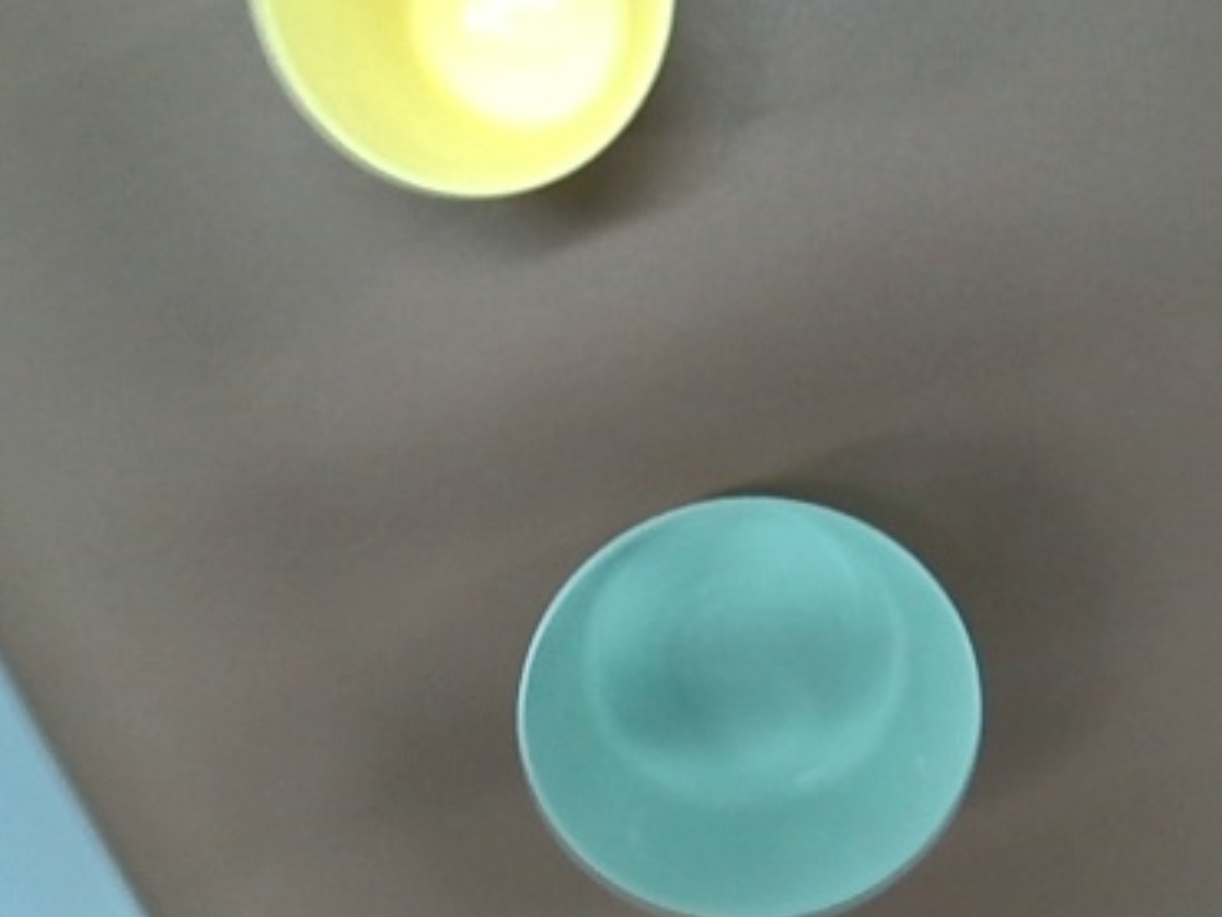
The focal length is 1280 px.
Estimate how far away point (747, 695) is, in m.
0.375
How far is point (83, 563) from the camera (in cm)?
35.2
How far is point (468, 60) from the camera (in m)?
0.308
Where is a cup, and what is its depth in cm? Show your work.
Location: (750, 685)
Endpoints: (520, 711), (980, 711)
Size in pixels = 980 − 520 = 460 px
Real size ≈ 12.4 cm
Depth = focal length × real size ÷ size in pixels = 1280 × 12.4 ÷ 460 = 34.5 cm
